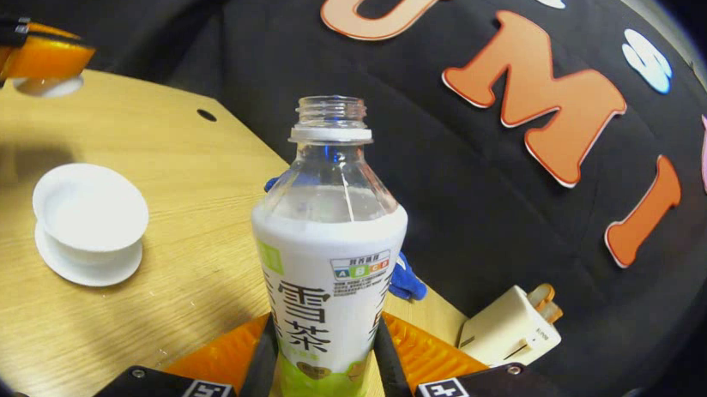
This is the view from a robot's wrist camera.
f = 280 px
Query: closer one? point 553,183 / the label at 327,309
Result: The label at 327,309.
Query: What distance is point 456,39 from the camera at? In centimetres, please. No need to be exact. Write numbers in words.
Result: Forty-seven centimetres.
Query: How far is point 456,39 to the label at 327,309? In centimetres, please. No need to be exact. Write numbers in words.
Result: Sixty-one centimetres.
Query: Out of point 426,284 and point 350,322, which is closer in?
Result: Point 350,322.
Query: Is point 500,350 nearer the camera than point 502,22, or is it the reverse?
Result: Point 500,350.
